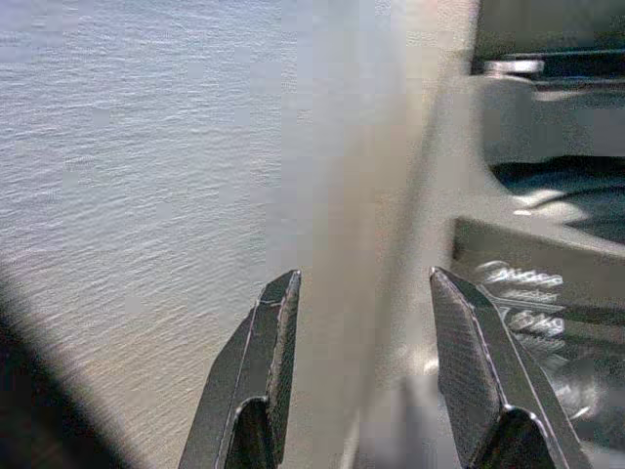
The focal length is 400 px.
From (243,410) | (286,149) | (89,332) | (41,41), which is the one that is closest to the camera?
(243,410)

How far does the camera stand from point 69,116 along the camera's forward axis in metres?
0.165

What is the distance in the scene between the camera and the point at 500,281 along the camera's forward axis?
14.9cm

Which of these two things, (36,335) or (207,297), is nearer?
(36,335)

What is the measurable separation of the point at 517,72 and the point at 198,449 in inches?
17.03

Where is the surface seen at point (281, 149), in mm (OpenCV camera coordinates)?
(-30, -72, 344)

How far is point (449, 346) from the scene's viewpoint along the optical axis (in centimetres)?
9.2

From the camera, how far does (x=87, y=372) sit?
0.188 meters

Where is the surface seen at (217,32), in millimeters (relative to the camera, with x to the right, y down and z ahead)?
(-63, -128, 252)

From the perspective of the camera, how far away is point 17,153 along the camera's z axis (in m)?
0.148

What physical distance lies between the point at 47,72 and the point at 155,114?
0.191ft

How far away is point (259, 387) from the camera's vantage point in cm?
6.9

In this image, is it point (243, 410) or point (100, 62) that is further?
point (100, 62)

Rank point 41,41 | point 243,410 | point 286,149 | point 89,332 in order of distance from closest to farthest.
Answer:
point 243,410, point 41,41, point 89,332, point 286,149

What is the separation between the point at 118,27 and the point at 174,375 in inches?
7.59

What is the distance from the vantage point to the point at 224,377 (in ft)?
0.237

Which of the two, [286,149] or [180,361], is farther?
[286,149]

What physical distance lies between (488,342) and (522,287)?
3.25 inches

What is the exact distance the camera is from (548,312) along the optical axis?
0.138 metres

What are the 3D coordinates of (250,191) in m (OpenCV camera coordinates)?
(-0.050, -0.032, 0.304)

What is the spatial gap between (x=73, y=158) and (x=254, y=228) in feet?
0.511

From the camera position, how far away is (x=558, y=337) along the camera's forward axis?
13.1cm

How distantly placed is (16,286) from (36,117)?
66mm
